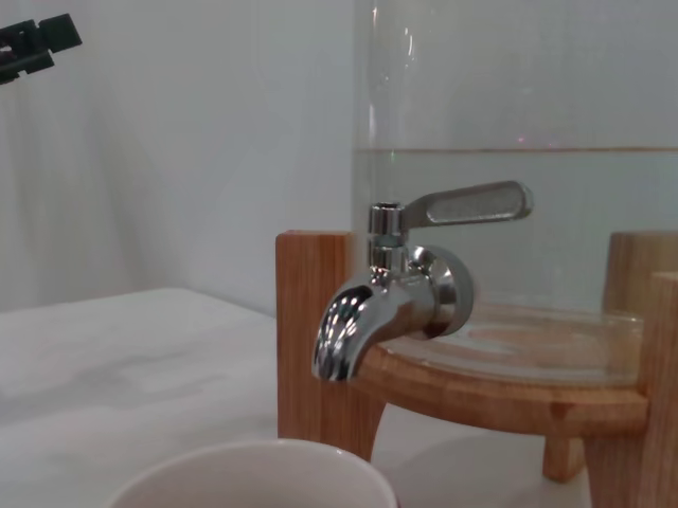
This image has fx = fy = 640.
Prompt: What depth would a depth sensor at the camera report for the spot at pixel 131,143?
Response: 82.0 centimeters

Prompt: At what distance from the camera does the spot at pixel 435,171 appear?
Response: 21.7 centimeters

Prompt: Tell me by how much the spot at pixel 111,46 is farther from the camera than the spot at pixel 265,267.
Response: 16.0 centimeters

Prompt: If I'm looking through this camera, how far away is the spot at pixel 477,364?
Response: 22.3 centimeters

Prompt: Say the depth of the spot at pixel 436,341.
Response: 22.9 centimeters

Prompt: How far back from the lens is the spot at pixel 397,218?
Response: 20.1 centimeters

